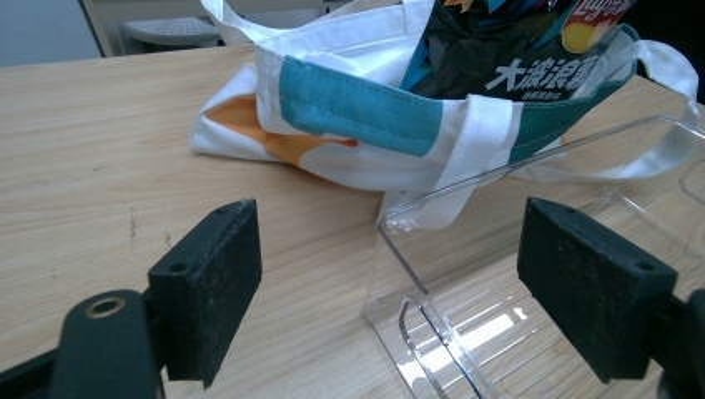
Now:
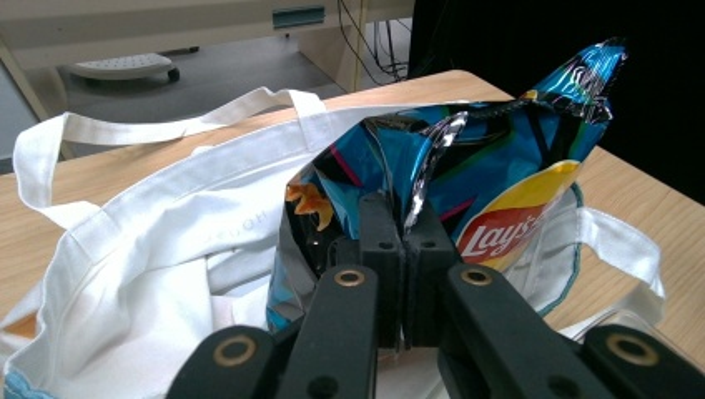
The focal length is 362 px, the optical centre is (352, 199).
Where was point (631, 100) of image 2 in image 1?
hidden
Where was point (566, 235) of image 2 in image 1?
[625, 58]
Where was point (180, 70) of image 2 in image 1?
hidden
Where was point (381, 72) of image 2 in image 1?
hidden
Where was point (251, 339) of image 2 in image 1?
on the gripper
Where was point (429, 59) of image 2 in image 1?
hidden
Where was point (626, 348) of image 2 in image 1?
on the gripper
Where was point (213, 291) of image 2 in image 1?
hidden
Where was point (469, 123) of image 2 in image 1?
out of view
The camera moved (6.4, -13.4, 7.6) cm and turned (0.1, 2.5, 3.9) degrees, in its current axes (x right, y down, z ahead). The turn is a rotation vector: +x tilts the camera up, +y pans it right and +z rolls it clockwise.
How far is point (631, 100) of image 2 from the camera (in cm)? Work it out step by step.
In image 1: hidden, so can't triangulate
Depth by eye ≈ 102.6 cm
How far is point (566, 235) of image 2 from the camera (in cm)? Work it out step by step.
In image 1: (625, 58)
Lens distortion: small
Corrected for the turn = (625, 58) rotated by (-0.1, -2.5, -3.9) degrees = (591, 46)
Shift in y = 46 - 235 = -189 px
Pixels from centre = 46 - 199 = -153 px
Depth = (focal length · move down - pixels from centre · move ahead) / shift = (362 · (-13.4) - (-153) · 7.6) / (-189) = (-4850.8 - (-1162.8)) / (-189) = -3688 / (-189) = 19.5 cm
